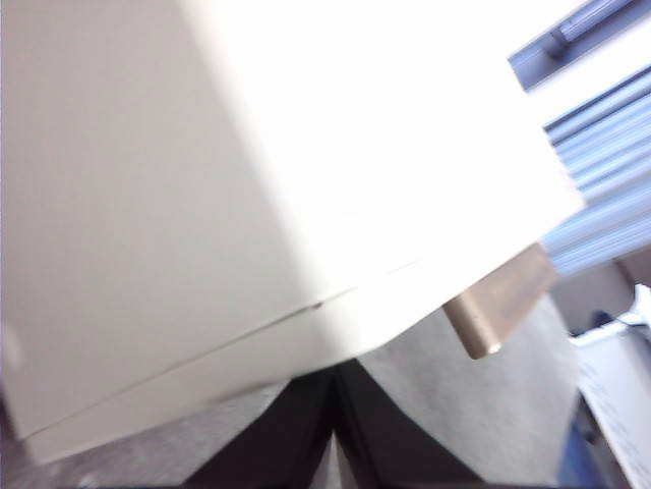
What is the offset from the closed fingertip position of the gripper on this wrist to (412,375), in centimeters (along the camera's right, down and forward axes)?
(7.9, 10.2, 34.4)

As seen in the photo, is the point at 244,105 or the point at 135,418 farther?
the point at 135,418

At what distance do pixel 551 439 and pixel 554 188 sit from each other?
537 millimetres

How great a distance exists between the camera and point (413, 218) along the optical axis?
0.372ft

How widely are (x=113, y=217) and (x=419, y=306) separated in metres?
0.08

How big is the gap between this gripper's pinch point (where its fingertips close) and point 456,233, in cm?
4.8

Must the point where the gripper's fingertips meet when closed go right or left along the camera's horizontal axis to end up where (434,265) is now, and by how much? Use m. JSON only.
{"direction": "right", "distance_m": 0.025}

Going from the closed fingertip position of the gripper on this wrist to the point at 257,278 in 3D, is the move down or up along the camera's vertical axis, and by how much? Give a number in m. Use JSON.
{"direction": "up", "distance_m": 0.023}

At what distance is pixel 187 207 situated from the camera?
10.5cm

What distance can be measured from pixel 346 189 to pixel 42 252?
0.11 m

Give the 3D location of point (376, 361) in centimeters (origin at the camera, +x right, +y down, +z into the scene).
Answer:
(4.1, 10.9, 43.4)

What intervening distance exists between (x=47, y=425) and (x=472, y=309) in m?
0.16

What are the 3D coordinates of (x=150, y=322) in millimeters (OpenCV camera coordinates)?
(-47, 20, 120)

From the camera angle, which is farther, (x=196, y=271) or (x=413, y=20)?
(x=413, y=20)

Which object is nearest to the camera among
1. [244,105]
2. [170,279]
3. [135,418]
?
[244,105]

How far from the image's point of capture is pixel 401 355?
0.47 m

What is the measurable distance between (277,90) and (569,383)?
88.7cm

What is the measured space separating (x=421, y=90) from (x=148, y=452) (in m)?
0.23

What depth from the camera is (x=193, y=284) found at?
0.354ft

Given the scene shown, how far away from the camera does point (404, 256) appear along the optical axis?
107 mm

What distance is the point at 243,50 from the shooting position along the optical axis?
9.2cm

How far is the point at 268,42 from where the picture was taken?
0.10 m

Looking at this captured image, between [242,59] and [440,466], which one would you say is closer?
[440,466]

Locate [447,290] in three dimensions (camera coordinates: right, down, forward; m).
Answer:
(0.030, 0.012, 0.123)

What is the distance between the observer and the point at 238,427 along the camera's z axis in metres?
0.30

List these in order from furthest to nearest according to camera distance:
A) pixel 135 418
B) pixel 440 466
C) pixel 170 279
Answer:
pixel 135 418 → pixel 170 279 → pixel 440 466

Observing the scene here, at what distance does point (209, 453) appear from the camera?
0.904 feet
